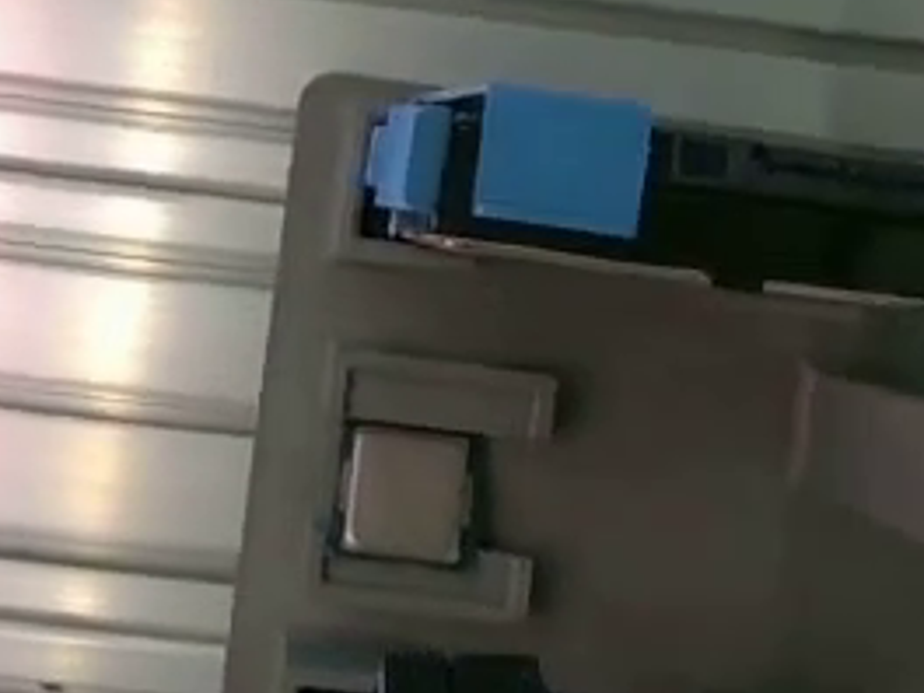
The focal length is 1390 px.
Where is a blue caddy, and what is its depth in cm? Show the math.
Pixel: (512, 166)
Opposite edges: (725, 286), (747, 134)
Apparent size = √((747 - 725)² + (286 - 134)²) = 154 px
Real size ≈ 2.5 cm
Distance from the camera = focal length · real size / apparent size = 1390 · 2.5 / 154 = 22.6 cm
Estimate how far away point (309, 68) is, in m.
0.38
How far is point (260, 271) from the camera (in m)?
0.38
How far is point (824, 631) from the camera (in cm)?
36.8
